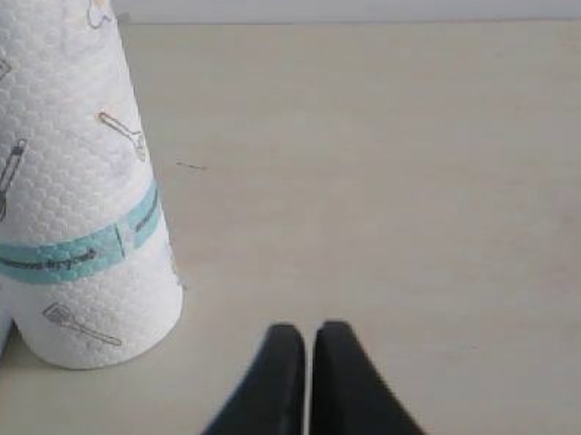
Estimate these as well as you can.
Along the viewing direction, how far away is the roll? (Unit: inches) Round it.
Measured from the camera, the roll is 10 inches away.
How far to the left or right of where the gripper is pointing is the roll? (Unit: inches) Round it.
In the left-right direction, the roll is displaced from the claw by 4 inches to the left.
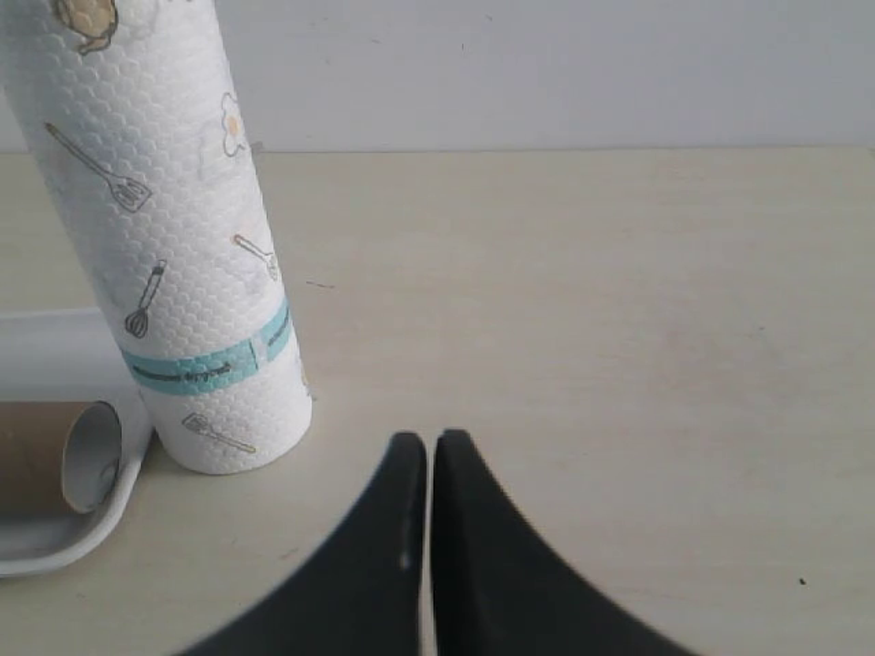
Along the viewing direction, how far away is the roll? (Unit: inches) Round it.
Measured from the camera, the roll is 10 inches away.
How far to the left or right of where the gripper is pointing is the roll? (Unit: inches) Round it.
In the left-right direction, the roll is displaced from the claw by 4 inches to the left.
